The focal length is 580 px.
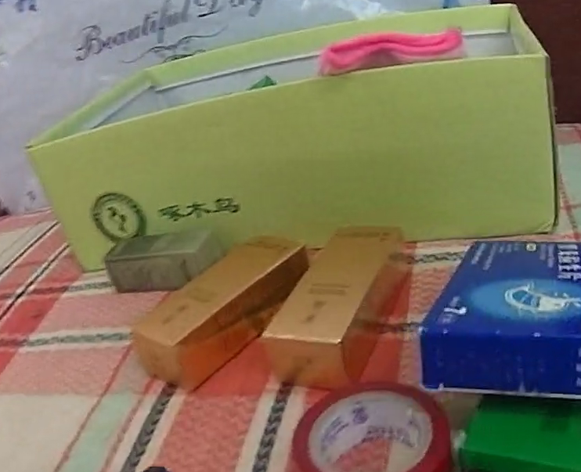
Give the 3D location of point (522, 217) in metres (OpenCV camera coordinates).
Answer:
(0.107, -0.011, 0.257)

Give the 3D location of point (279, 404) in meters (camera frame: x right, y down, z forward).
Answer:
(-0.004, 0.060, 0.202)

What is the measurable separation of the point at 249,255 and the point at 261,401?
7.3 cm

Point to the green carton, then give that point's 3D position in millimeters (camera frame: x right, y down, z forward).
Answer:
(579, 447), at (74, 52, 129)

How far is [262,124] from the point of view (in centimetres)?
26.7

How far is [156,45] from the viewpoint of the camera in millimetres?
442

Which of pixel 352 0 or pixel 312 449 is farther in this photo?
pixel 352 0

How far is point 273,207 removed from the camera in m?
0.29

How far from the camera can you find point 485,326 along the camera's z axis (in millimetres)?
141

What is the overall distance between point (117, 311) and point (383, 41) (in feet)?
0.61

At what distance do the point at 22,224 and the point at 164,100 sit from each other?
0.17 meters

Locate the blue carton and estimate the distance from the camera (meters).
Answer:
(528, 318), 0.141 meters

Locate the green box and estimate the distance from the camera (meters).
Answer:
(313,173), 0.274 meters

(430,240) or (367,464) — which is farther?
(430,240)

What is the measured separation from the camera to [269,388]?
21.1 cm

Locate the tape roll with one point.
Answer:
[373, 456]

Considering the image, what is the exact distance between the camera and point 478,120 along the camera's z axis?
0.782 feet

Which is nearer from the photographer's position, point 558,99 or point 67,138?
point 67,138

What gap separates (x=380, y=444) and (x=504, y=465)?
1.72 inches

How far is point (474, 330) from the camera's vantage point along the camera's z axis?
0.14 meters

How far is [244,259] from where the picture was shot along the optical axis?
0.26 m
